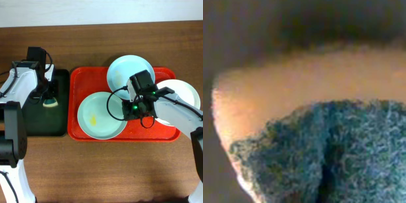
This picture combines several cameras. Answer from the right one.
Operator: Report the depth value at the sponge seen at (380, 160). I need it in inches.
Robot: 3.0 in
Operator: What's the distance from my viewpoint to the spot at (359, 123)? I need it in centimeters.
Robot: 7.6 cm
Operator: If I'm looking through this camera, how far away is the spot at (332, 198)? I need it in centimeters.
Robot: 7.8 cm
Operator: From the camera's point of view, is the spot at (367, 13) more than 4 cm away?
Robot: yes
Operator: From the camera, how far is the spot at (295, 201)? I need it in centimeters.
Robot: 8.0 cm
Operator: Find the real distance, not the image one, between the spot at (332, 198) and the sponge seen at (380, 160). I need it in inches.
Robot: 0.4 in
